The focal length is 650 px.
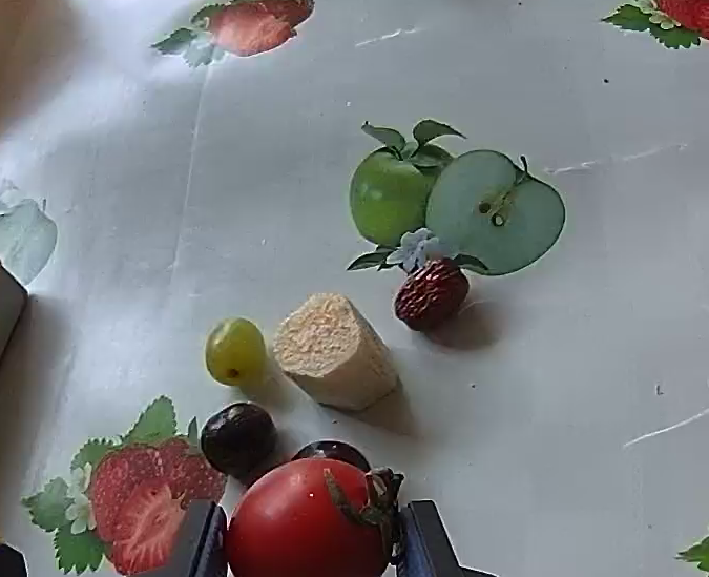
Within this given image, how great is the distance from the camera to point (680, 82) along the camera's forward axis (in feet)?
0.909

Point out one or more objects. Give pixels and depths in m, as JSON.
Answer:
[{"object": "red cherry tomato", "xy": [310, 550], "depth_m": 0.106}]

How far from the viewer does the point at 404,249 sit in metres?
0.267

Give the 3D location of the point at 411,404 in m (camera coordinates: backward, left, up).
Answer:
(-0.229, -0.021, -0.041)

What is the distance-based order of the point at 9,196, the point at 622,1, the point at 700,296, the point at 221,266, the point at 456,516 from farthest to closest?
the point at 9,196 → the point at 622,1 → the point at 221,266 → the point at 700,296 → the point at 456,516

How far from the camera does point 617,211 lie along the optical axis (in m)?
0.251

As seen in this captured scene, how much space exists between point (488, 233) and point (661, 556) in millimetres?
142

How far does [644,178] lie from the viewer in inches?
10.09

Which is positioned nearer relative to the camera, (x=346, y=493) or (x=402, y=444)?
(x=346, y=493)

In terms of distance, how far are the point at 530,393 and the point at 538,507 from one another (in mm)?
42

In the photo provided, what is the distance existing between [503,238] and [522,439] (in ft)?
0.282

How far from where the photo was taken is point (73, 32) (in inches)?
15.53

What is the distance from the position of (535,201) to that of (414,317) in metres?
0.076

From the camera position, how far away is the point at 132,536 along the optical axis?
0.223 m

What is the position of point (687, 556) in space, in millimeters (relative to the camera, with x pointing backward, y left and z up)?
(-168, -104, -79)

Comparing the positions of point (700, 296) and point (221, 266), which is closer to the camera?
point (700, 296)

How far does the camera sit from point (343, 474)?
0.115 m

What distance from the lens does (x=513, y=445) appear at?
0.209 meters
